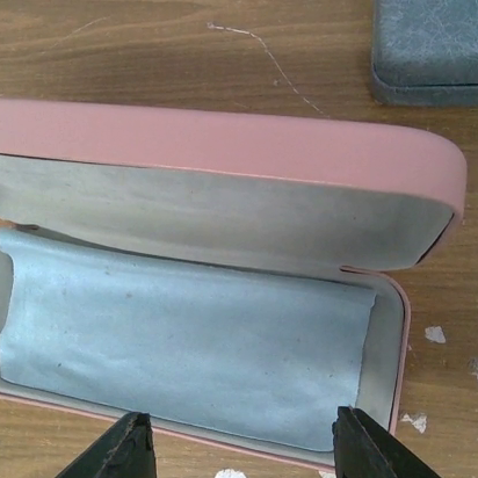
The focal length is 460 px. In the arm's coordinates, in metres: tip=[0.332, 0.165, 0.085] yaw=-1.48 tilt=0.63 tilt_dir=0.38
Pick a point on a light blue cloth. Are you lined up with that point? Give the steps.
Light blue cloth: at (248, 354)
Where the gripper would land if lowered straight down: (283, 397)
Offset right in the image: about -0.013 m
Offset up in the image: about 0.016 m
Image right, in the arm's axes = (cos(yaw), sin(yaw)) = (cos(-1.48), sin(-1.48)) = (0.091, -0.996)
Image up, in the arm's axes = (-sin(yaw), cos(yaw)) = (0.996, 0.091)
Move = offset right * image right + offset up * image up = -0.013 * (0.091, -0.996) + 0.016 * (0.996, 0.091) = (0.015, 0.014) m
Goal = tip + move = (0.332, 0.165) + (0.015, 0.014) = (0.347, 0.179) m
Length of the move = sqrt(0.015^2 + 0.014^2) = 0.021 m
Lined up (within 0.02 m)? 0.021 >= 0.02, so no
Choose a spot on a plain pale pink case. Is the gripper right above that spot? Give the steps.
Plain pale pink case: at (381, 161)
Where the gripper would land if lowered straight down: (283, 397)
Offset right in the image: about 0.030 m
Offset up in the image: about 0.054 m
Image right, in the arm's axes = (cos(yaw), sin(yaw)) = (cos(-1.48), sin(-1.48)) = (0.091, -0.996)
Image up, in the arm's axes = (-sin(yaw), cos(yaw)) = (0.996, 0.091)
Move = offset right * image right + offset up * image up = 0.030 * (0.091, -0.996) + 0.054 * (0.996, 0.091) = (0.057, -0.025) m
Goal = tip + move = (0.332, 0.165) + (0.057, -0.025) = (0.389, 0.140) m
Length of the move = sqrt(0.057^2 + (-0.025)^2) = 0.062 m
Lined up (within 0.02 m)? 0.062 >= 0.02, so no
